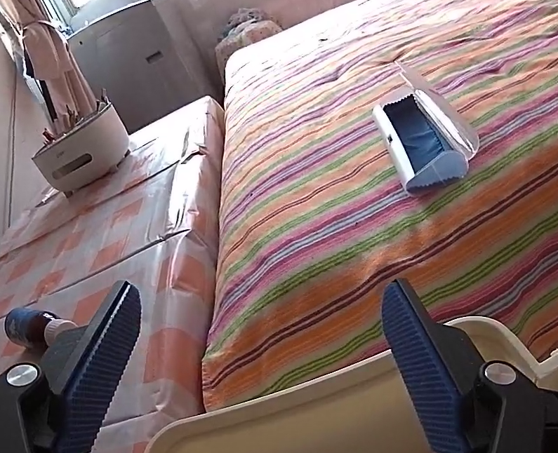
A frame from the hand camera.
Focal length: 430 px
What is the depth value of the surface at 238,346, in cm? Answer in JSON.
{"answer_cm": 30.7}
The surface at 540,105 is how far from the camera, in cm? Answer in JSON.
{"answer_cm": 32.8}
Between the surface at 158,93 and the surface at 238,346, how far is it, in cm? Answer in JSON.
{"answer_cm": 199.7}
distance from camera to the surface at 158,93, in cm? Answer in JSON.
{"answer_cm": 206.1}
Of the surface at 109,267 and the surface at 443,220, which is a longer way from the camera? Answer in JSON.
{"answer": "surface at 109,267"}
Is the surface at 253,377 nearer the camera than the surface at 431,329 is? Answer in JSON.
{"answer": false}
Based on this photo, what's the distance between the surface at 540,105 and the surface at 109,267, in cm? Answer in JSON.
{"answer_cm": 48.7}
